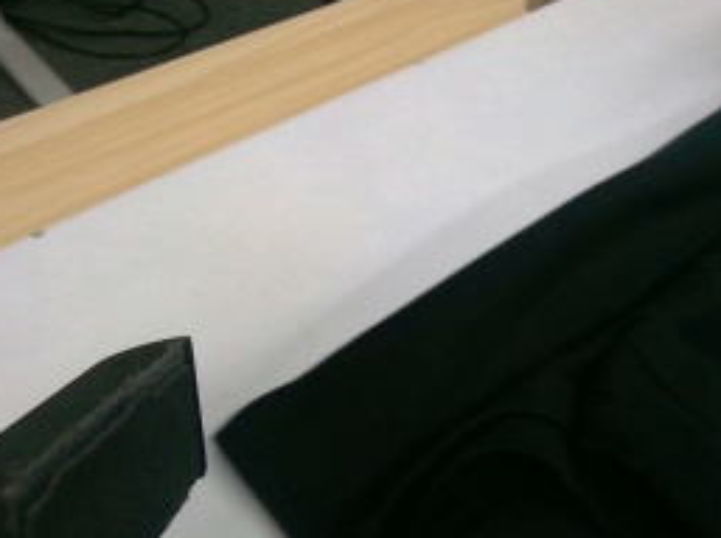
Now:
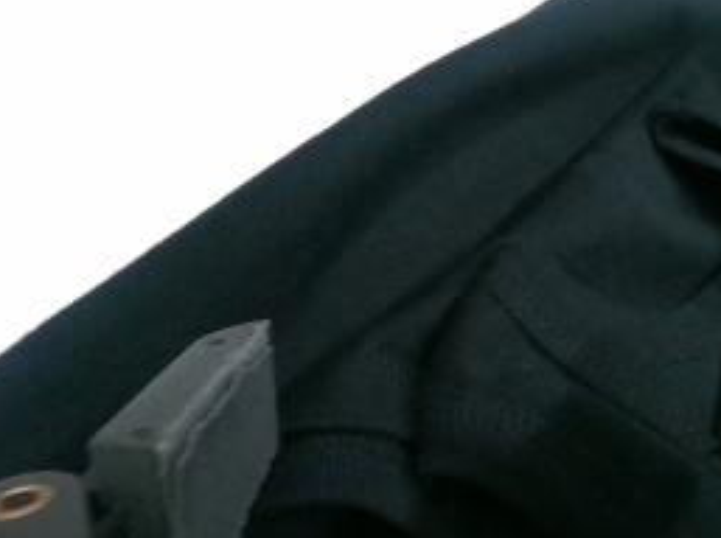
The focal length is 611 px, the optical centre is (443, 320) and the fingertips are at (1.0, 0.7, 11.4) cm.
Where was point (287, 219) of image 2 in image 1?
[498, 287]
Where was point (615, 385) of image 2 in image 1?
[709, 410]
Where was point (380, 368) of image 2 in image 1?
[555, 383]
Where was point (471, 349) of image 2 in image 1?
[614, 376]
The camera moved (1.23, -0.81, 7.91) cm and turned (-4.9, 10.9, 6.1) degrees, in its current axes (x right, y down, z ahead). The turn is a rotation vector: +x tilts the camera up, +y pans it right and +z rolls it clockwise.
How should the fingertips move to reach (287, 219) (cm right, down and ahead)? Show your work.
Same point in image 1: (498, 287)
Lens distortion: small
With the camera's turn undone = (498, 287) rotated by (4.9, -10.9, -6.1) degrees = (375, 235)
Disparity in x = 375 - 287 = 88 px
Pixels from centre = 375 - 443 = -68 px
Depth = (focal length · move right - pixels from centre · move ahead) / disparity = (611 · 1.23 - (-68) · 7.91) / 88 = (751.53 - (-537.88)) / 88 = 1289.41 / 88 = 14.7 cm
Right of the camera = (x - centre x) · depth / focal length = (287 - 443) · 14.7 / 611 = -3.8 cm
Down from the camera = (y - centre y) · depth / focal length = (219 - 320) · 14.7 / 611 = -2.4 cm
From the fingertips = (right, down, depth) - fingertips = (-3.8, -2.4, 14.7) - (1.0, 0.7, 11.4) = (-4.8, -3.1, 3.3) cm
Would the fingertips close on that exact spot? no
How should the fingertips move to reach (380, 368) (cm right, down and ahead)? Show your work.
Same point in image 1: (555, 383)
Lens distortion: small
With the camera's turn undone = (555, 383) rotated by (4.9, -10.9, -6.1) degrees = (441, 324)
Disparity in x = 441 - 380 = 61 px
Pixels from centre = 441 - 443 = -2 px
Depth = (focal length · move right - pixels from centre · move ahead) / disparity = (611 · 1.23 - (-2) · 7.91) / 61 = (751.53 - (-15.82)) / 61 = 767.35 / 61 = 12.6 cm
Right of the camera = (x - centre x) · depth / focal length = (380 - 443) · 12.6 / 611 = -1.3 cm
Down from the camera = (y - centre y) · depth / focal length = (368 - 320) · 12.6 / 611 = 1.0 cm
From the fingertips = (right, down, depth) - fingertips = (-1.3, 1.0, 12.6) - (1.0, 0.7, 11.4) = (-2.3, 0.3, 1.2) cm
Would the fingertips close on that exact spot? maybe
